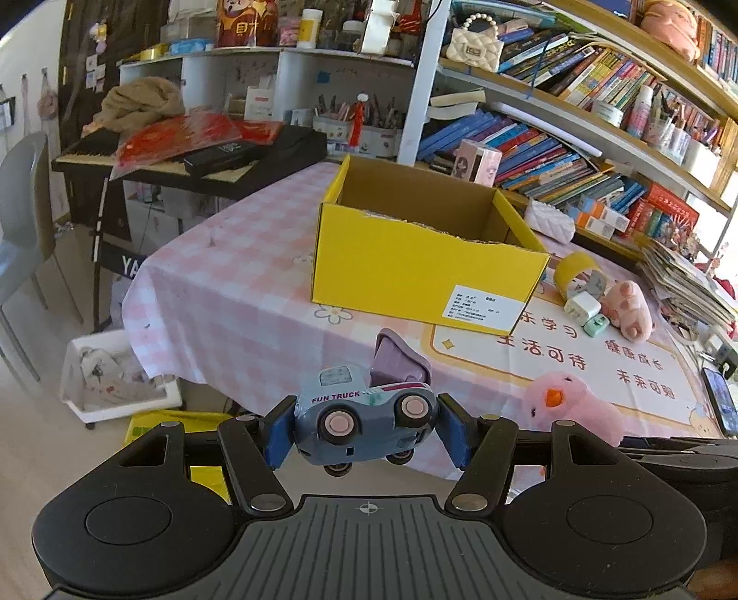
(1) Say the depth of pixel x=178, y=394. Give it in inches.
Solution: 37.1 inches
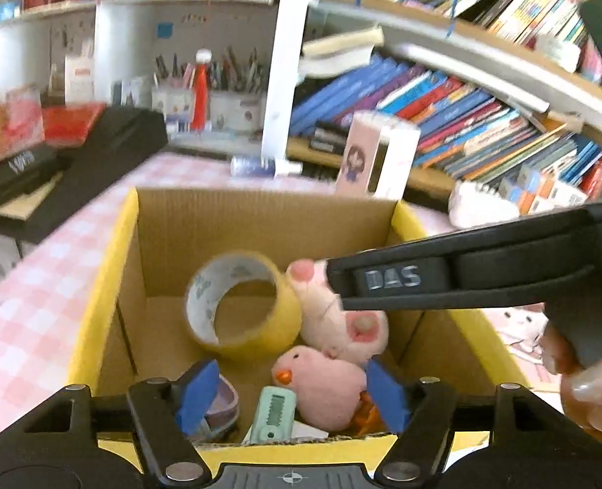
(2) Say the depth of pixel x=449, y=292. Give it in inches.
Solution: 4.5 inches
